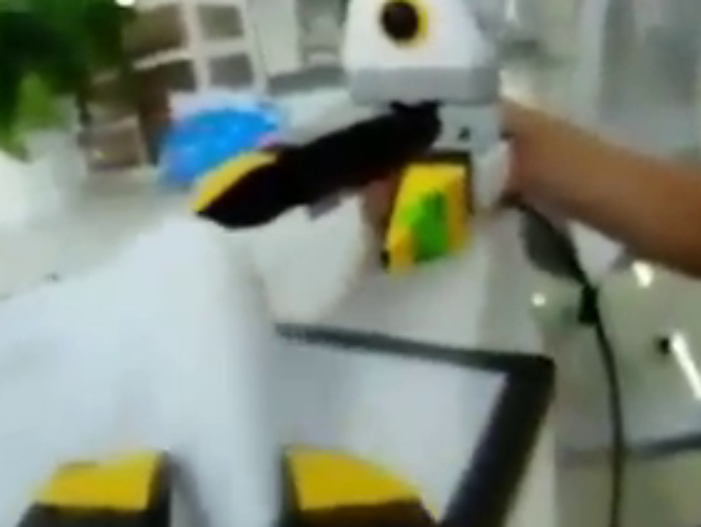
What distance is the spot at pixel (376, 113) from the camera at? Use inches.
10.9 inches
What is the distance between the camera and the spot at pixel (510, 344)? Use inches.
7.8 inches
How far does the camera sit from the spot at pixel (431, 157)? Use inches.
10.9 inches
